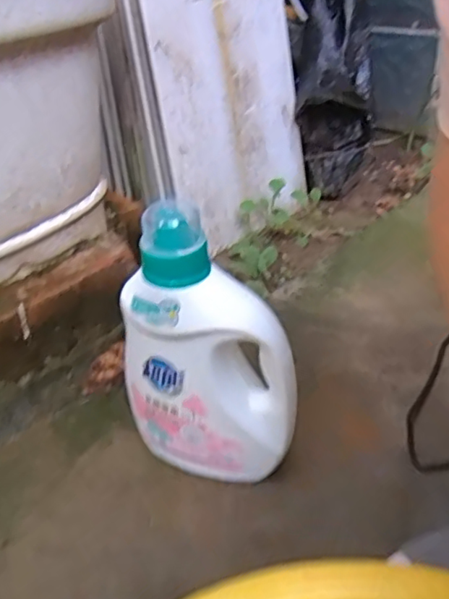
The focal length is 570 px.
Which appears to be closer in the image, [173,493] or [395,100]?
[173,493]

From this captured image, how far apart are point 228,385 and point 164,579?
0.150 metres

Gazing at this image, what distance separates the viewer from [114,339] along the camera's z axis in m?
0.664

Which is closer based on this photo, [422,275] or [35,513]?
[35,513]

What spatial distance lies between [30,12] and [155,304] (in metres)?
0.272

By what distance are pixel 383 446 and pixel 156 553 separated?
0.220m

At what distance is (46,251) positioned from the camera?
60.4cm

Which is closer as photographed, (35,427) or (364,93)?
(35,427)

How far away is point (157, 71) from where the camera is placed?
724 millimetres

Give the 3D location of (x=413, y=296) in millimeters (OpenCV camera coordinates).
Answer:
(235, -8, 741)

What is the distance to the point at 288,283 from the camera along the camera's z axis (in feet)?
2.537

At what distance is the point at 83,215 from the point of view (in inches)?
24.72

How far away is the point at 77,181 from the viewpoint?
23.63 inches

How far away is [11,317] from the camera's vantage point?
1.801ft

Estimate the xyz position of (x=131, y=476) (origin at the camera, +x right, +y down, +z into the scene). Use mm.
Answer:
(-86, 158, 537)

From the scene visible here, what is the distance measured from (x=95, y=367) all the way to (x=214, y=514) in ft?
0.717

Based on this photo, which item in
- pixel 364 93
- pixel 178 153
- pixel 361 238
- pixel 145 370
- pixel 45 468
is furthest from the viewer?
pixel 364 93

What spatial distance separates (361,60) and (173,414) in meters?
0.748

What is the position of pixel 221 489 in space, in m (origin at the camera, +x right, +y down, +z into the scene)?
(-0.005, 0.162, 0.523)

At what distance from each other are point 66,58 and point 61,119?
0.198 ft

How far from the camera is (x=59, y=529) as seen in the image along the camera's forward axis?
49.1 cm

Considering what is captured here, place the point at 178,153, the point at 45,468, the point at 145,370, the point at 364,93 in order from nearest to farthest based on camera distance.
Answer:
the point at 145,370 → the point at 45,468 → the point at 178,153 → the point at 364,93

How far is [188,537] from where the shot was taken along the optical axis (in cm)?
48.7
